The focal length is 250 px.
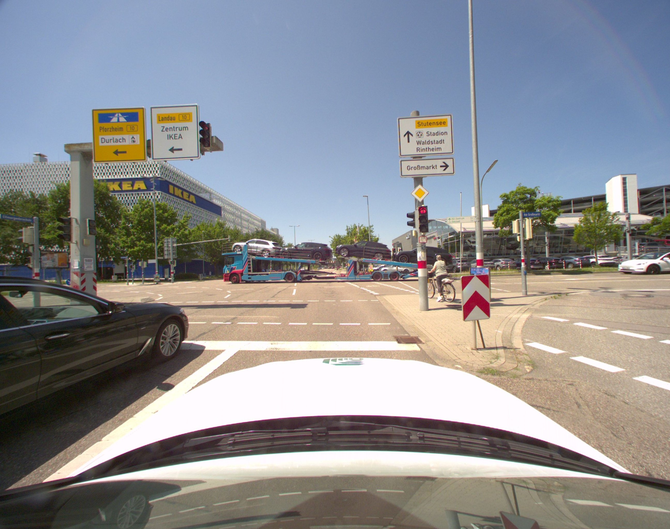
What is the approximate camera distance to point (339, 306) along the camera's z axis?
356 inches

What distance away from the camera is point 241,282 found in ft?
76.0

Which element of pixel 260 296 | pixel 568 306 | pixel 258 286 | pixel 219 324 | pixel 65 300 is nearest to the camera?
pixel 65 300

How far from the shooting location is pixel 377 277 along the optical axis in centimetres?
2145

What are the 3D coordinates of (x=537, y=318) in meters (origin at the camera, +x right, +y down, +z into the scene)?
(5.03, 1.40, 6.37)

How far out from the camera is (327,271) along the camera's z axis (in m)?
23.6

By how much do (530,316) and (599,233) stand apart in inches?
1158

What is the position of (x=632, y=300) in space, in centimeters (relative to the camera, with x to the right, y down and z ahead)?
(995, 125, 853)

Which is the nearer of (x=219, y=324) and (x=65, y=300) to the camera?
(x=65, y=300)

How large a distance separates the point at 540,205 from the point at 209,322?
2553 centimetres

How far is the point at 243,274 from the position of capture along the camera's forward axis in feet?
75.1

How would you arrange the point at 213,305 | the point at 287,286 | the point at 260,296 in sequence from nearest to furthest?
the point at 213,305, the point at 260,296, the point at 287,286

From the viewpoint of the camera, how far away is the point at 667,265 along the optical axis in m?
17.8

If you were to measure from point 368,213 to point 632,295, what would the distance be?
25.2 metres

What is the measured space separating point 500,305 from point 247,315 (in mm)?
8072

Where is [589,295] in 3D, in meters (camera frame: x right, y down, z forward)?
(9.58, 1.24, 9.63)

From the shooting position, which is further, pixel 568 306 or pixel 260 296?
pixel 260 296

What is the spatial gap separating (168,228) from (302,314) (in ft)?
160

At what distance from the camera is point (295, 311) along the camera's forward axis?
814cm

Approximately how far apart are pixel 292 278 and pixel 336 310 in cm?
1443

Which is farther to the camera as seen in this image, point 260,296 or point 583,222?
point 583,222

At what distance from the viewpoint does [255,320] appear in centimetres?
690

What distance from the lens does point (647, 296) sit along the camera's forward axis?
29.3 feet
